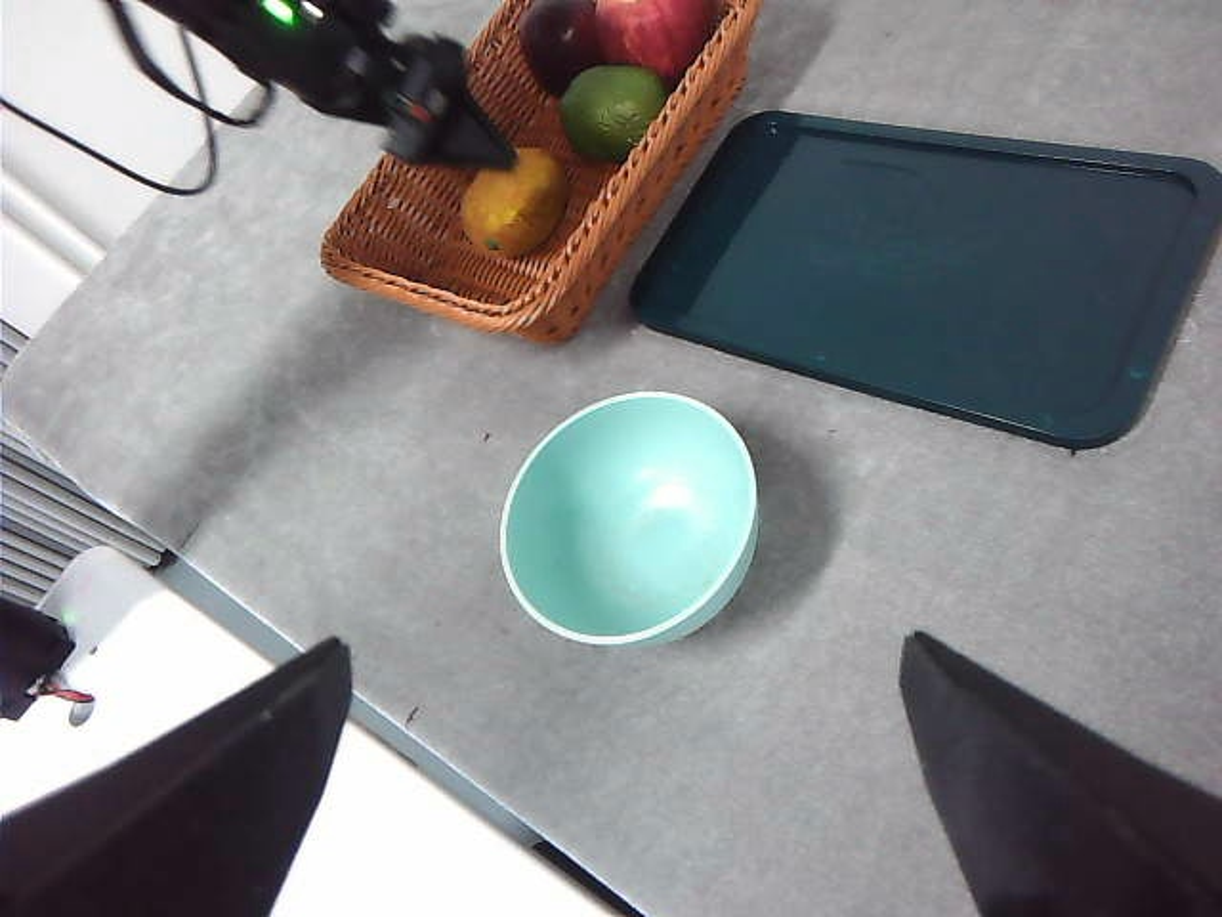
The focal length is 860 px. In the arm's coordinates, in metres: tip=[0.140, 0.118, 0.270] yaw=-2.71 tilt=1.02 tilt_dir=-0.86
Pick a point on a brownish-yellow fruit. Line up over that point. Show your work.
Brownish-yellow fruit: at (510, 205)
Going straight down, the gripper lands at: (896, 890)
Gap right in the image ≈ -0.156 m
Gap up in the image ≈ 0.366 m
Image right, in the arm's axes = (cos(yaw), sin(yaw)) = (cos(-2.71), sin(-2.71)) = (-0.908, -0.418)
Image up, in the arm's axes = (-sin(yaw), cos(yaw)) = (0.418, -0.908)
Move = gap right × image right + gap up × image up = -0.156 × (-0.908, -0.418) + 0.366 × (0.418, -0.908) = (0.295, -0.267) m
Target = tip + move = (0.140, 0.118) + (0.295, -0.267) = (0.435, -0.149) m
Distance to move = √(0.295² + (-0.267)²) = 0.398 m
Lined up before moving (within 0.02 m)? 0.398 ≥ 0.02, so no
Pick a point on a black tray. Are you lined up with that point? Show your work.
Black tray: at (990, 281)
Going straight down, the gripper lands at: (896, 890)
Gap right in the image ≈ 0.088 m
Gap up in the image ≈ 0.262 m
Image right, in the arm's axes = (cos(yaw), sin(yaw)) = (cos(-2.71), sin(-2.71)) = (-0.908, -0.418)
Image up, in the arm's axes = (-sin(yaw), cos(yaw)) = (0.418, -0.908)
Move = gap right × image right + gap up × image up = 0.088 × (-0.908, -0.418) + 0.262 × (0.418, -0.908) = (0.030, -0.275) m
Target = tip + move = (0.140, 0.118) + (0.030, -0.275) = (0.170, -0.157) m
Distance to move = √(0.030² + (-0.275)²) = 0.277 m
Lined up (within 0.02 m)? 0.277 ≥ 0.02, so no
